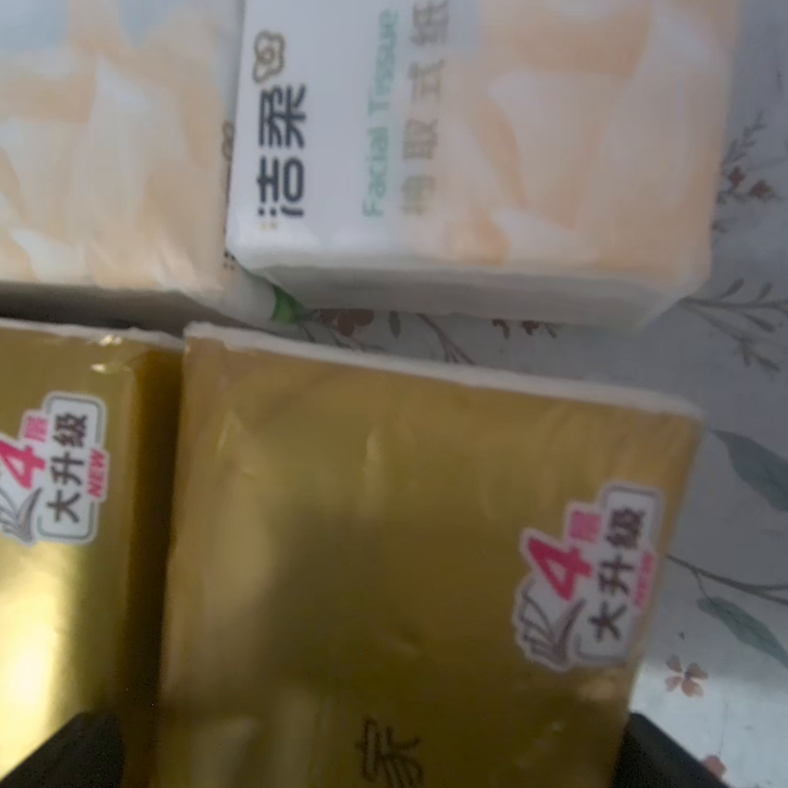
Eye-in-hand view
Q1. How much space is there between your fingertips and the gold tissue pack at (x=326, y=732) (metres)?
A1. 0.018 metres

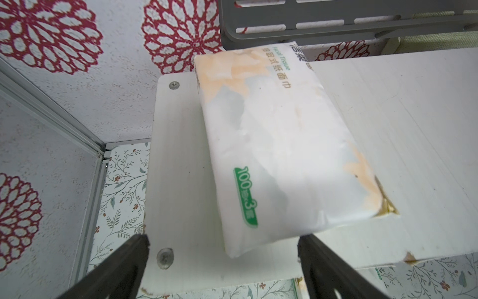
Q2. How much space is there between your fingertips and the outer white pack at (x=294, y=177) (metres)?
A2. 0.051 metres

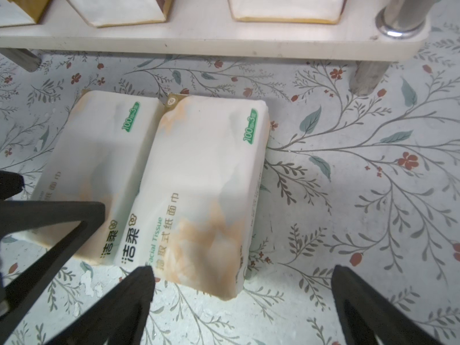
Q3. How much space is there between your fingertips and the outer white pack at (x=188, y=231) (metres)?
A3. 0.051 metres

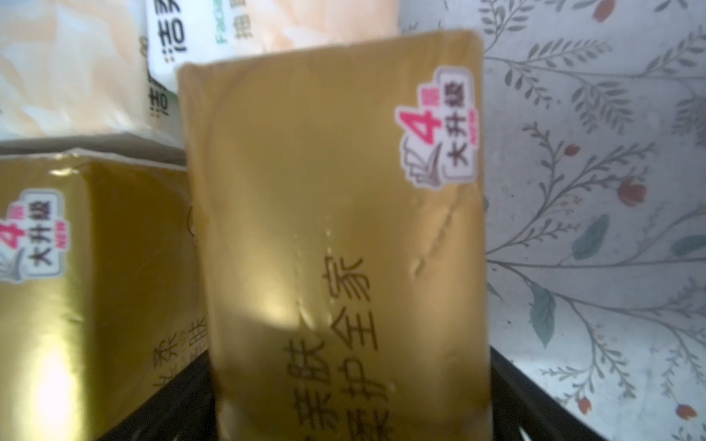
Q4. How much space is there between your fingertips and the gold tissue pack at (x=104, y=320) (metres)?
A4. 0.085 metres

